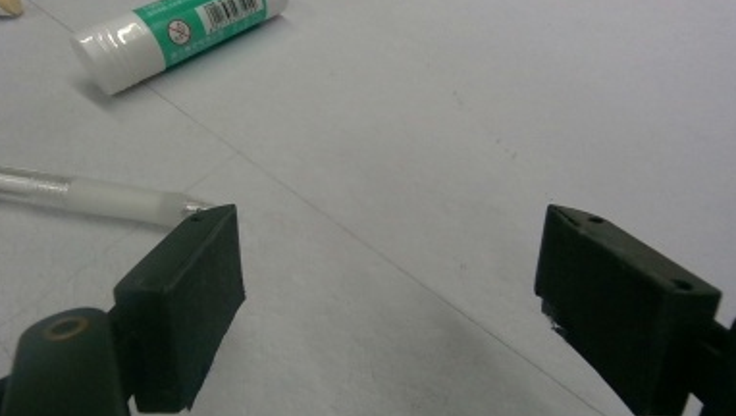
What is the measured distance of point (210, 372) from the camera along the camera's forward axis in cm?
11.3

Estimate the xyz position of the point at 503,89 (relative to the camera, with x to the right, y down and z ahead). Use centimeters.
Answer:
(6.2, -5.4, 19.3)

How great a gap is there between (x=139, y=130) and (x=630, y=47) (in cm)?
24.0

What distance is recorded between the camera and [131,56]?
162mm

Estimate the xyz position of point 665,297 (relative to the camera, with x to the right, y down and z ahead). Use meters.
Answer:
(0.046, 0.014, 0.066)

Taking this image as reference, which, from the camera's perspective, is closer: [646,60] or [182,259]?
[182,259]

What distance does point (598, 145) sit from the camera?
17.7 cm

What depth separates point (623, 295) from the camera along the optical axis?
74mm

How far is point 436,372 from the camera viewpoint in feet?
0.391

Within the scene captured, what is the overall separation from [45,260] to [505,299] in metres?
0.147

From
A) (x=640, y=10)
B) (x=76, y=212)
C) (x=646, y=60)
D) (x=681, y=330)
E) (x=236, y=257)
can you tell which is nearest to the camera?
(x=681, y=330)

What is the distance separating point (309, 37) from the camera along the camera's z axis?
205mm

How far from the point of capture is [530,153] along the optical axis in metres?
0.172

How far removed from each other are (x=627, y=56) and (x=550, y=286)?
180mm

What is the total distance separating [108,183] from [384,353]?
107 mm

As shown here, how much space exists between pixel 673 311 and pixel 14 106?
0.224 meters

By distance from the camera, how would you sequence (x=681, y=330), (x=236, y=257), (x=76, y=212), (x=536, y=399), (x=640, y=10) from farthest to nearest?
(x=640, y=10) > (x=76, y=212) > (x=536, y=399) > (x=236, y=257) > (x=681, y=330)

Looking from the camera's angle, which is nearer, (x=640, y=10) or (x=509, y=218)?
(x=509, y=218)

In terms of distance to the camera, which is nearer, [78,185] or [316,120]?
[78,185]

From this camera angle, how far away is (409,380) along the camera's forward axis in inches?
4.61

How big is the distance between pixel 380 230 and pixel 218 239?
0.235 ft

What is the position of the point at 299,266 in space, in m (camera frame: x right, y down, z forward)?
(-0.022, 0.019, 0.134)

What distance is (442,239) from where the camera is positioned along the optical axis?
0.473 ft
